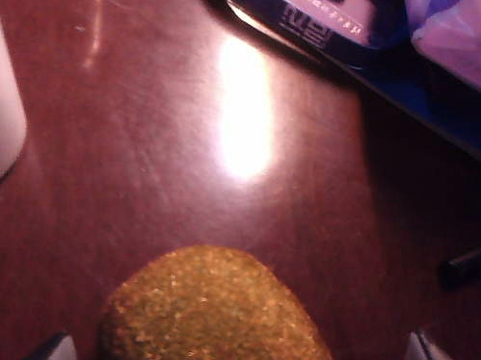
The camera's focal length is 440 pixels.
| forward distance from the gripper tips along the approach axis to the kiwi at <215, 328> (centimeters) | 0.6 |
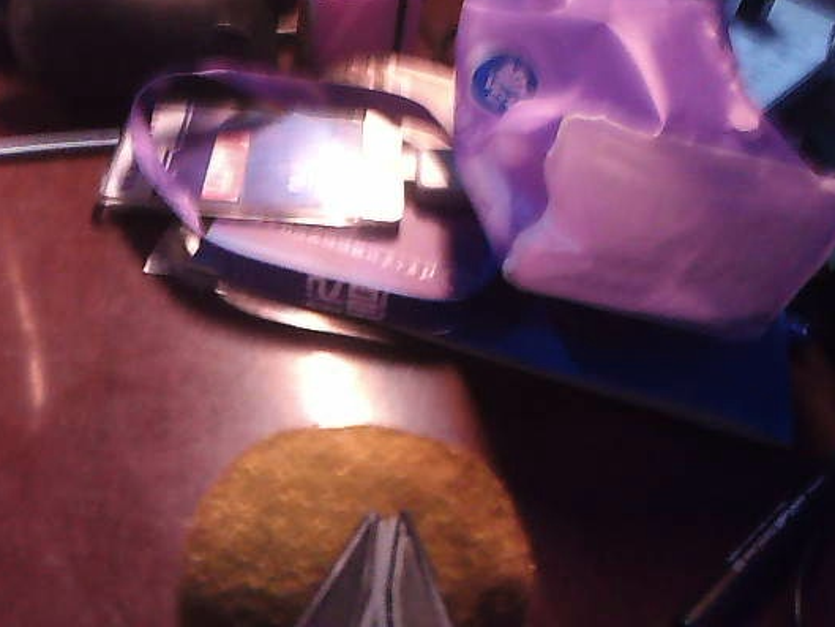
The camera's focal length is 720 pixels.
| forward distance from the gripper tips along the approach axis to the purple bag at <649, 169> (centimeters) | 11.0 |
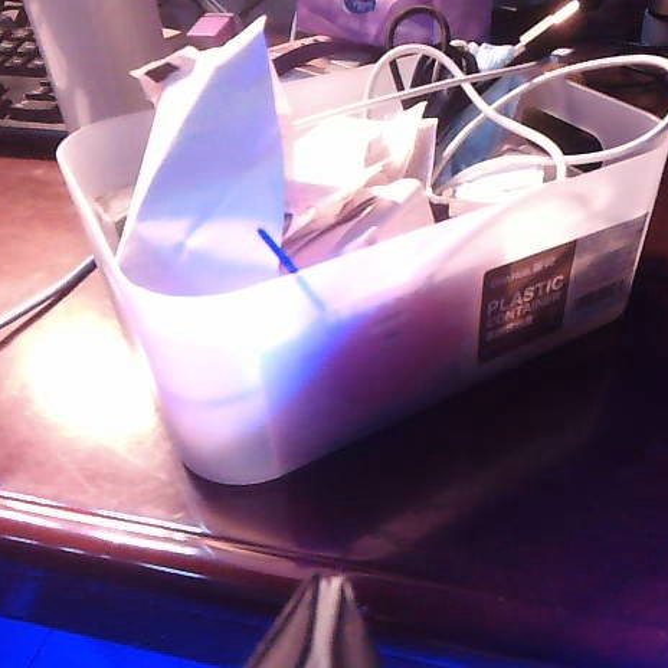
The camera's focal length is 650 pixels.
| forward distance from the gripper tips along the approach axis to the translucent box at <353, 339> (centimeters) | 12.3 |
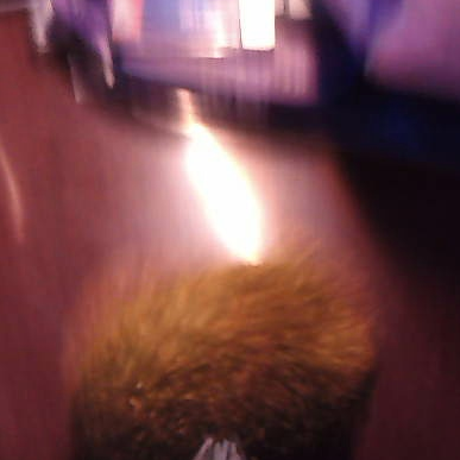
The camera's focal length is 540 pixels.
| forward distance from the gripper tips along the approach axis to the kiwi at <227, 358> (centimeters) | 5.2 |
